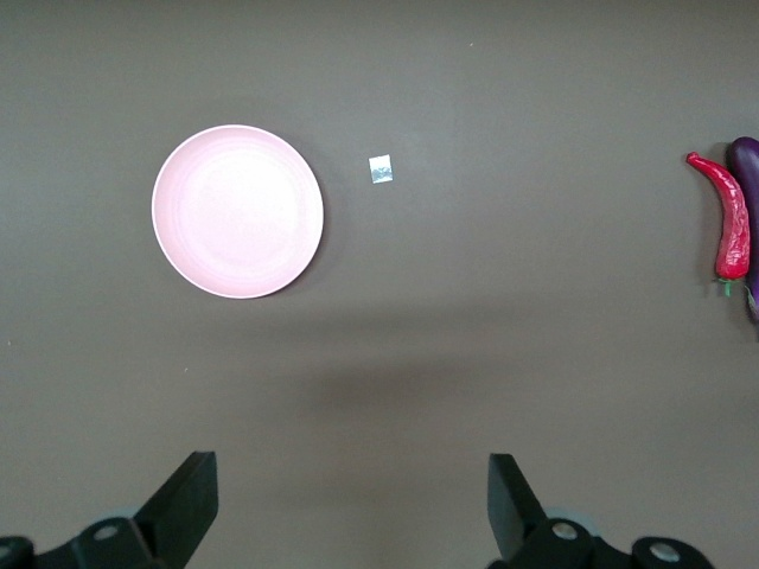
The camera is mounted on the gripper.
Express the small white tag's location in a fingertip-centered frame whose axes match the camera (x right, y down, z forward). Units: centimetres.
0.8, -20.8, 38.1
